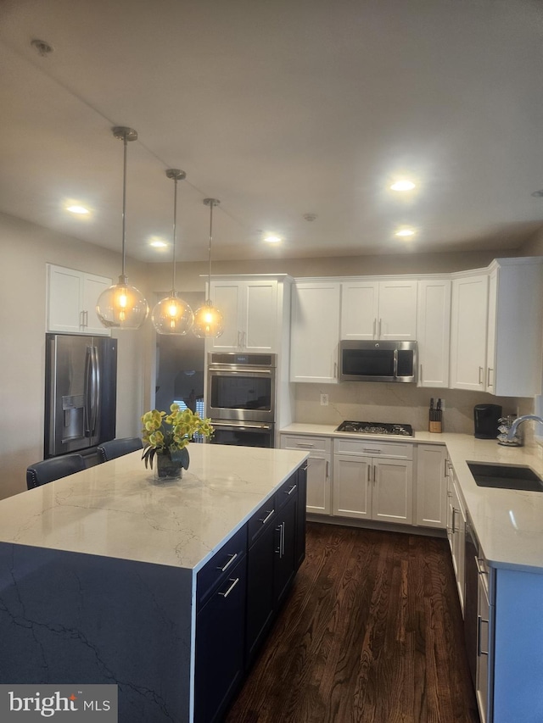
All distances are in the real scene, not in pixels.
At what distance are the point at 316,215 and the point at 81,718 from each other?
123 inches

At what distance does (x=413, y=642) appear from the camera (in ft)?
8.43

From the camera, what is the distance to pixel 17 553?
1.66 meters

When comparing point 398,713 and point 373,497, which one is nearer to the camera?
point 398,713

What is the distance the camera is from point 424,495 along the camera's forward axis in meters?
4.05

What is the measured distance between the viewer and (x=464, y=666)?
2359mm

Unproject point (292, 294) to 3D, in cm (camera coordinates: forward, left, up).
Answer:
(470, -22, 69)

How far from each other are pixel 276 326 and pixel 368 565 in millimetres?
2248

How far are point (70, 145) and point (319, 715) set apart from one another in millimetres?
2973

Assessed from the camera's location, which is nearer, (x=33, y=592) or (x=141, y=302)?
(x=33, y=592)

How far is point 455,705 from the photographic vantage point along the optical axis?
82.8 inches

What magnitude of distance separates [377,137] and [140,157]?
1.24 m

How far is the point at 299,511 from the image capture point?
316 centimetres

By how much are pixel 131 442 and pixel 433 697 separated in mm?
2437

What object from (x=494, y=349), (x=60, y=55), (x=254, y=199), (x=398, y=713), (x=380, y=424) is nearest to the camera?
(x=60, y=55)

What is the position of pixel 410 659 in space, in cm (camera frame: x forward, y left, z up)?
(242, -74, -159)

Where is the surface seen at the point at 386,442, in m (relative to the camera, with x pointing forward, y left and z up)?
(4.13, -1.05, -0.74)

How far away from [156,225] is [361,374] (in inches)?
91.7

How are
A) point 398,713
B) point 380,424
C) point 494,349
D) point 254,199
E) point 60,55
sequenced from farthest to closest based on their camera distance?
point 380,424 → point 494,349 → point 254,199 → point 398,713 → point 60,55

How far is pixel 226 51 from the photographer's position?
5.06 feet

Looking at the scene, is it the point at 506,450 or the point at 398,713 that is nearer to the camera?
the point at 398,713

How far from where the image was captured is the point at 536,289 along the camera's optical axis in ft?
11.5

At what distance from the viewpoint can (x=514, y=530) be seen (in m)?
1.92
